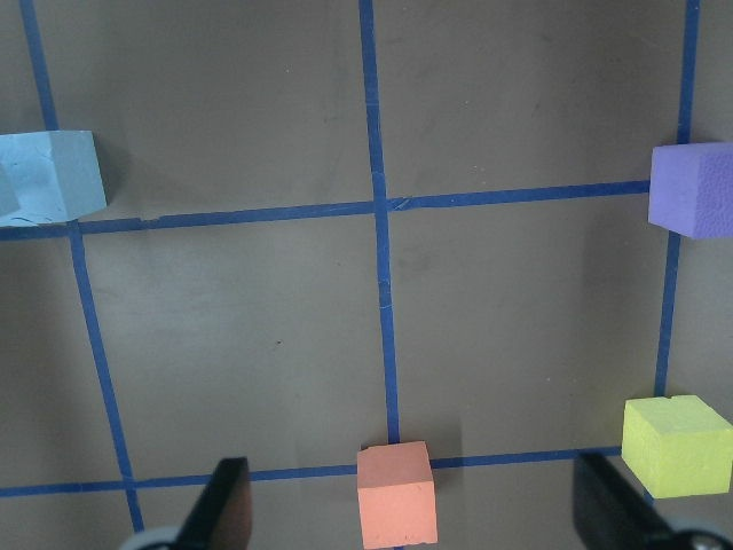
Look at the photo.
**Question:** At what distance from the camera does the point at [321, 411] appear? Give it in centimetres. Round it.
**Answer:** 47

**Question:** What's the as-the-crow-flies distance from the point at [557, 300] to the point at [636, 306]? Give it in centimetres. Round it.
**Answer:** 7

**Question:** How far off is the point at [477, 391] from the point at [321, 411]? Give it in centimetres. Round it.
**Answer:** 14

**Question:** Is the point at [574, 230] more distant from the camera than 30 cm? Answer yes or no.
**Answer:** yes

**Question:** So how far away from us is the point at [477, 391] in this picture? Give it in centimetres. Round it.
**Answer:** 47

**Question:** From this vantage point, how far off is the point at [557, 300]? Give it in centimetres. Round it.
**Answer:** 45

